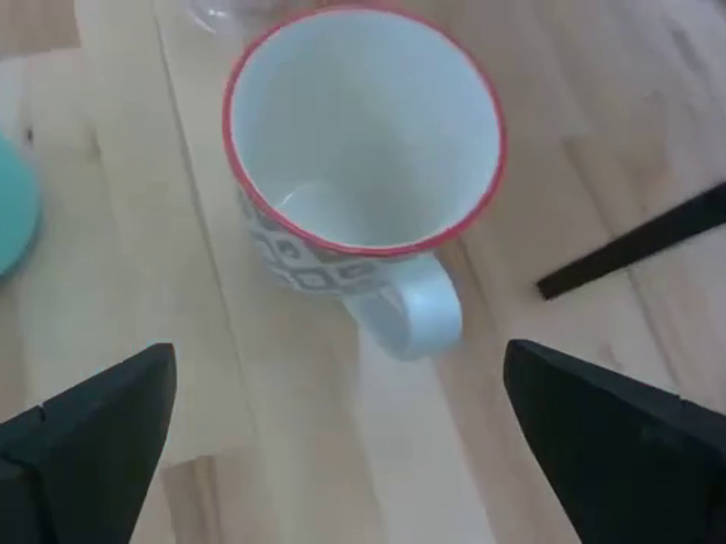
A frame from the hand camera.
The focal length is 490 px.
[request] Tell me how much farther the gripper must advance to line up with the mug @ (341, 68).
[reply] 81 mm
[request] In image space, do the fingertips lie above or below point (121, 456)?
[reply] Above
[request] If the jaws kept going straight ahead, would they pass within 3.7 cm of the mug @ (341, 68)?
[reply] No
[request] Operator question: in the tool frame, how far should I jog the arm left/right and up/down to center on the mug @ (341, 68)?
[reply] Right by 5 mm and up by 62 mm
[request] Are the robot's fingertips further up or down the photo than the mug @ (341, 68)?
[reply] Down
